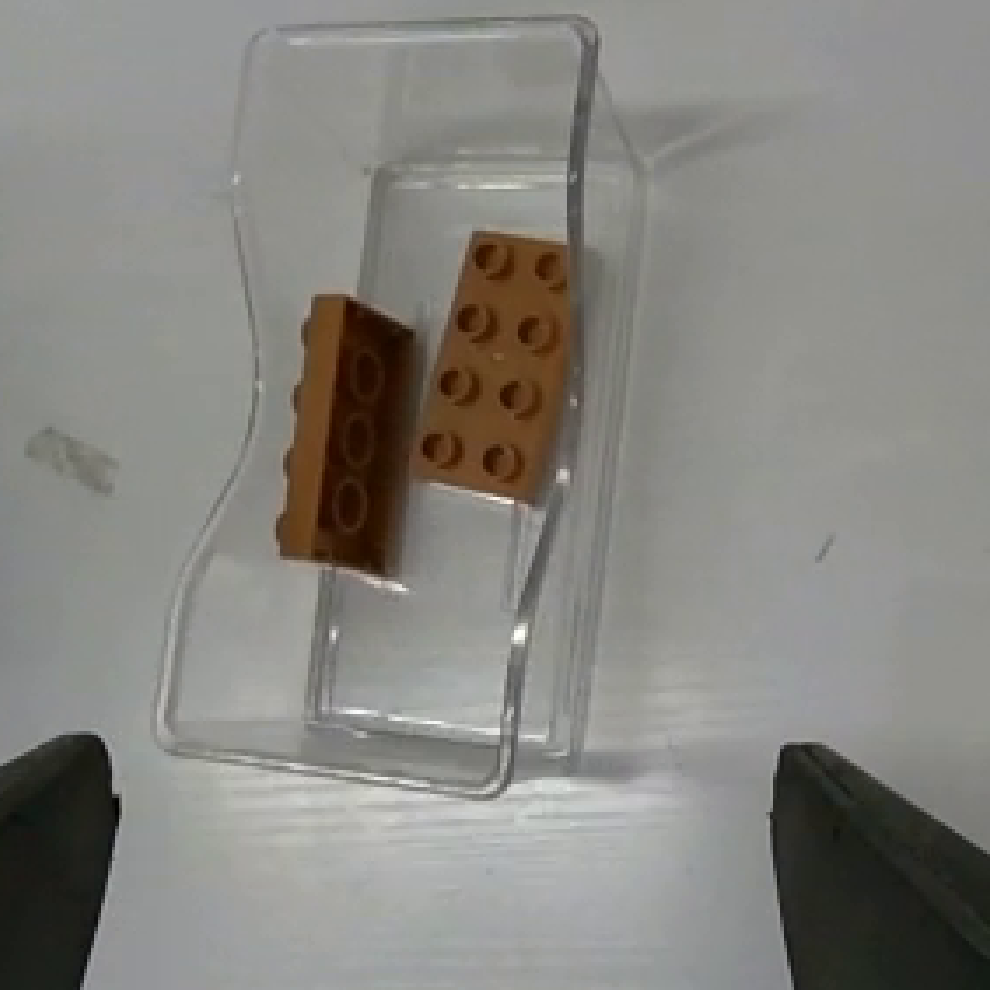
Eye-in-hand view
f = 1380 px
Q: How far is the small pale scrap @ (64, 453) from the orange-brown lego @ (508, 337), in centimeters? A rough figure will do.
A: roughly 13 cm
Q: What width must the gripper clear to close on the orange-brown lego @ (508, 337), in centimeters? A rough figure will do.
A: roughly 3 cm
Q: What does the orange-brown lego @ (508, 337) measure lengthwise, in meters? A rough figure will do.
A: roughly 0.06 m
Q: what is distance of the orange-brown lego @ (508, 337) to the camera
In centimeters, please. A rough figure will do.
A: roughly 33 cm
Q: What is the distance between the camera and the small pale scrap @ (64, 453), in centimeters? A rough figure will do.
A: roughly 38 cm
